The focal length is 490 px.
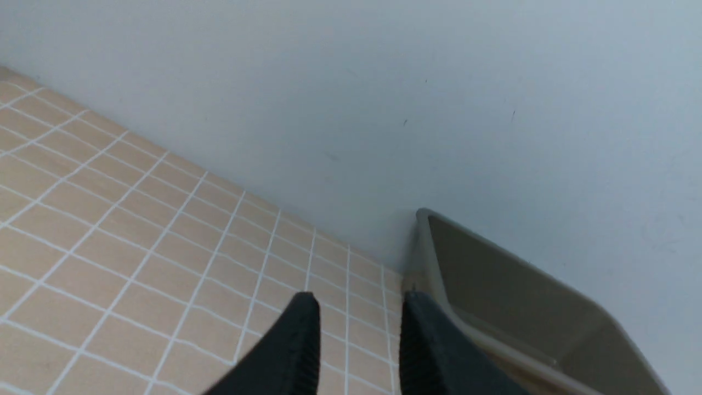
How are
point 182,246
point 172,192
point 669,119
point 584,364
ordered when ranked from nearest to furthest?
point 182,246, point 172,192, point 669,119, point 584,364

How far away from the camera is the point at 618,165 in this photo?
1.901 feet

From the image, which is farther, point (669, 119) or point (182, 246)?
point (669, 119)

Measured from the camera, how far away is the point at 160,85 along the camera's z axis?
0.557 metres

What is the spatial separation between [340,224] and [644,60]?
38.3 cm

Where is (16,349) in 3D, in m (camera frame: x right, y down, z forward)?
(-0.196, 0.085, 0.289)

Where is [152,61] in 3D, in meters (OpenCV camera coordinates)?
(-0.220, -0.156, 0.546)

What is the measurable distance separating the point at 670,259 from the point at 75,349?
65.9 cm

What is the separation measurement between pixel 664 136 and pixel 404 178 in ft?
0.971

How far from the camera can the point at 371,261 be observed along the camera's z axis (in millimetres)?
614

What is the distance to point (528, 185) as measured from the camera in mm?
595

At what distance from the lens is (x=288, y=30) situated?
0.526 m

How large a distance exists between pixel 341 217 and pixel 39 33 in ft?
1.286

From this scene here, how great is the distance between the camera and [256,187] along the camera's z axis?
0.609 metres

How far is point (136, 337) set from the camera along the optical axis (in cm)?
34.1

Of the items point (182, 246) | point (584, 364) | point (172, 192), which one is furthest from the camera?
point (584, 364)

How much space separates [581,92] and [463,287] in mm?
265

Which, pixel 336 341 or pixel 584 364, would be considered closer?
pixel 336 341

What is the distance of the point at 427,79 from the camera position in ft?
1.787

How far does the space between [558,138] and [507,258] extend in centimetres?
15.5

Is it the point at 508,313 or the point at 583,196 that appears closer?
the point at 583,196

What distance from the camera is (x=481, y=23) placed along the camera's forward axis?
20.37 inches

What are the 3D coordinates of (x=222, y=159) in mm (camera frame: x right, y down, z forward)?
(-157, -52, 595)
